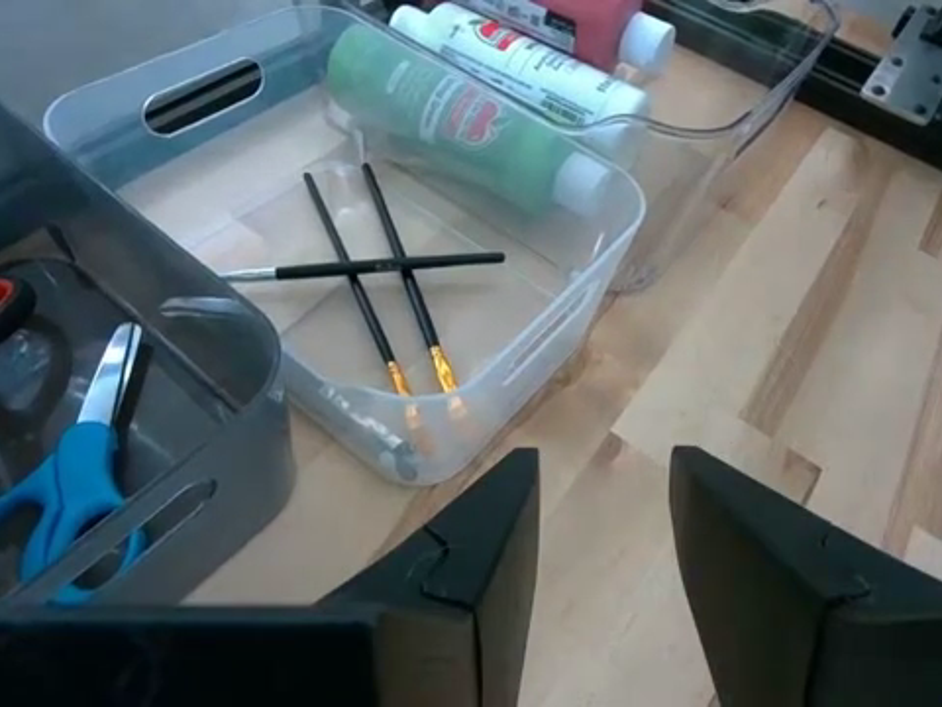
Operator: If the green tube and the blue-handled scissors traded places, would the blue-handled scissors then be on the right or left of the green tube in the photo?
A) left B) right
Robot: B)
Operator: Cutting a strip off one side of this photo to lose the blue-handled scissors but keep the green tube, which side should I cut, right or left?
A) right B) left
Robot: B)
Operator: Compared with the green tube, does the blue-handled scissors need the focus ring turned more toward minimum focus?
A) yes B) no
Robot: A)
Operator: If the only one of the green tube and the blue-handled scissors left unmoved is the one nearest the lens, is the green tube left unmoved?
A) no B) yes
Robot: A)
